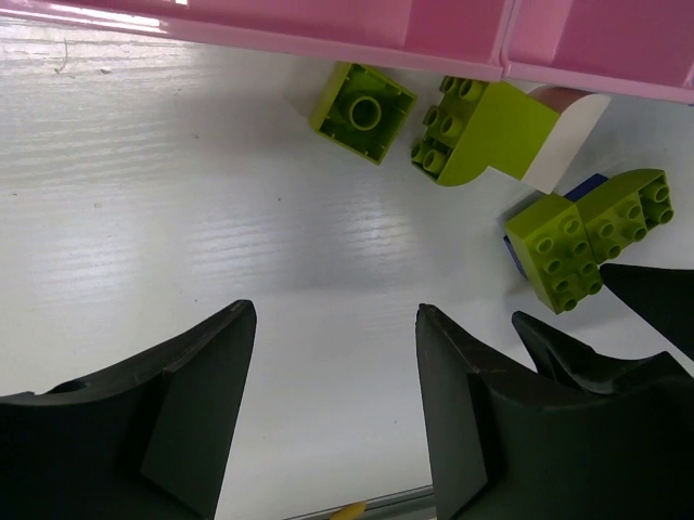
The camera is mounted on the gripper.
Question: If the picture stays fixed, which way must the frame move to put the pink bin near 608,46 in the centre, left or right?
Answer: Right

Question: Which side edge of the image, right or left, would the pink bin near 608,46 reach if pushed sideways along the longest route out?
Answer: Left

